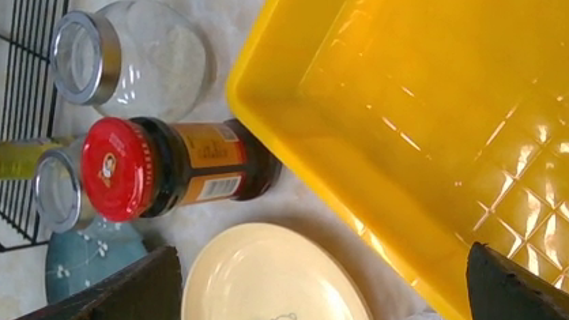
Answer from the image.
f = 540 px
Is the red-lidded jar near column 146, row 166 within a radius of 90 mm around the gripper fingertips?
No.
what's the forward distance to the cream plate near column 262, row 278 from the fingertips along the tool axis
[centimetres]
About 14.2 cm.
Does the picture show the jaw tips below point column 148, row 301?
No.
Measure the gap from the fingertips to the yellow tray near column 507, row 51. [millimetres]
About 226 mm.
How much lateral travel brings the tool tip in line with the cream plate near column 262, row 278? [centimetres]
Left: 5.9 cm.
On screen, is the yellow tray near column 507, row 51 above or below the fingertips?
Above.
